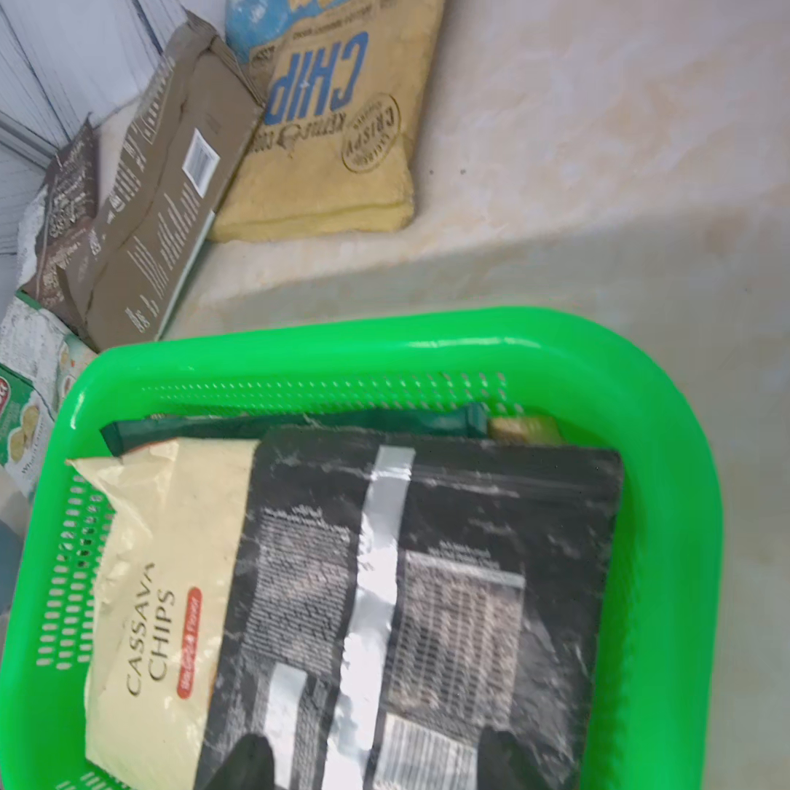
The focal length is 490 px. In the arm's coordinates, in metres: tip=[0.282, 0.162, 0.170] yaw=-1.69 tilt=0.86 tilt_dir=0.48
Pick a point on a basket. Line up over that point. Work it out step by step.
Basket: at (514, 359)
Where the gripper would land: (516, 673)
Error right in the image ≈ 0.010 m
Error up in the image ≈ 0.097 m
Image right, in the arm's axes = (cos(yaw), sin(yaw)) = (cos(-1.69), sin(-1.69)) = (-0.119, -0.993)
Image up, in the arm's axes = (-sin(yaw), cos(yaw)) = (0.993, -0.119)
Move = error right · image right + error up · image up = 0.010 · (-0.119, -0.993) + 0.097 · (0.993, -0.119) = (0.095, -0.021) m
Goal = tip + move = (0.282, 0.162) + (0.095, -0.021) = (0.377, 0.141) m
Length of the move = √(0.095² + (-0.021)²) = 0.097 m
Already lined up (within 0.02 m)? 0.097 ≥ 0.02, so no
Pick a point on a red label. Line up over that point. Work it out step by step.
Red label: at (194, 595)
Where the gripper would land: (516, 673)
Error right in the image ≈ -0.161 m
Error up in the image ≈ 0.019 m
Image right, in the arm's axes = (cos(yaw), sin(yaw)) = (cos(-1.69), sin(-1.69)) = (-0.119, -0.993)
Image up, in the arm's axes = (-sin(yaw), cos(yaw)) = (0.993, -0.119)
Move = error right · image right + error up · image up = -0.161 · (-0.119, -0.993) + 0.019 · (0.993, -0.119) = (0.038, 0.158) m
Goal = tip + move = (0.282, 0.162) + (0.038, 0.158) = (0.320, 0.320) m
Length of the move = √(0.038² + 0.158²) = 0.163 m
Already lined up (within 0.02 m)? 0.163 ≥ 0.02, so no
